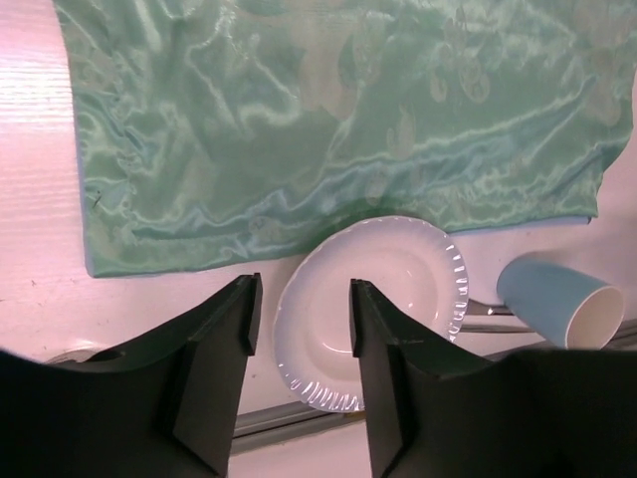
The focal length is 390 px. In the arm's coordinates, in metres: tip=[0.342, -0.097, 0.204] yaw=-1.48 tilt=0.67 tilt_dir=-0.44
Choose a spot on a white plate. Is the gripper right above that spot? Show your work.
White plate: pixel (410, 259)
Going straight down, the gripper lands at: (229, 198)
Offset right in the image: about 0.168 m
Offset up in the image: about -0.073 m
Image right, in the arm's axes = (cos(yaw), sin(yaw)) = (cos(-1.48), sin(-1.48)) = (0.091, -0.996)
Image up, in the arm's axes = (-sin(yaw), cos(yaw)) = (0.996, 0.091)
Move = offset right * image right + offset up * image up = 0.168 * (0.091, -0.996) + (-0.073) * (0.996, 0.091) = (-0.057, -0.174) m
Goal = tip + move = (0.342, -0.097) + (-0.057, -0.174) = (0.285, -0.271) m
Length of the move = sqrt((-0.057)^2 + (-0.174)^2) = 0.183 m
Lined up (within 0.02 m)? 0.183 >= 0.02, so no
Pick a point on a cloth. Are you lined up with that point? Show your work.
Cloth: pixel (246, 126)
Going straight down, the gripper lands at: (229, 198)
Offset right in the image: about 0.016 m
Offset up in the image: about 0.053 m
Image right, in the arm's axes = (cos(yaw), sin(yaw)) = (cos(-1.48), sin(-1.48)) = (0.091, -0.996)
Image up, in the arm's axes = (-sin(yaw), cos(yaw)) = (0.996, 0.091)
Move = offset right * image right + offset up * image up = 0.016 * (0.091, -0.996) + 0.053 * (0.996, 0.091) = (0.054, -0.011) m
Goal = tip + move = (0.342, -0.097) + (0.054, -0.011) = (0.396, -0.108) m
Length of the move = sqrt(0.054^2 + (-0.011)^2) = 0.055 m
Lined up (within 0.02 m)? 0.055 >= 0.02, so no
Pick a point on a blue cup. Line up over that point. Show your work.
Blue cup: pixel (573, 309)
Going straight down, the gripper lands at: (229, 198)
Offset right in the image: about 0.305 m
Offset up in the image: about -0.114 m
Image right, in the arm's axes = (cos(yaw), sin(yaw)) = (cos(-1.48), sin(-1.48)) = (0.091, -0.996)
Image up, in the arm's axes = (-sin(yaw), cos(yaw)) = (0.996, 0.091)
Move = offset right * image right + offset up * image up = 0.305 * (0.091, -0.996) + (-0.114) * (0.996, 0.091) = (-0.086, -0.314) m
Goal = tip + move = (0.342, -0.097) + (-0.086, -0.314) = (0.256, -0.411) m
Length of the move = sqrt((-0.086)^2 + (-0.314)^2) = 0.326 m
Lined up already (within 0.02 m)? 0.326 >= 0.02, so no
